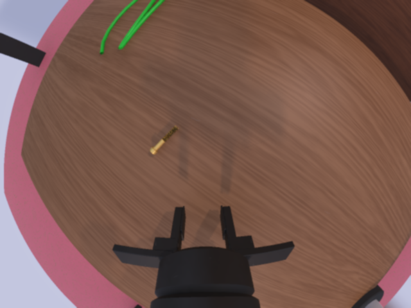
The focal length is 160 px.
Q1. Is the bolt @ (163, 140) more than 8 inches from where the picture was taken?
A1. No.

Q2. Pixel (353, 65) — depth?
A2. 4.9 inches.

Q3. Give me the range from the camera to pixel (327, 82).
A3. 5.3 inches.

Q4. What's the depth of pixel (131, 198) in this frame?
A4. 6.8 inches.

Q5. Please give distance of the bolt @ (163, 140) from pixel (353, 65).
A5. 10.0 inches.

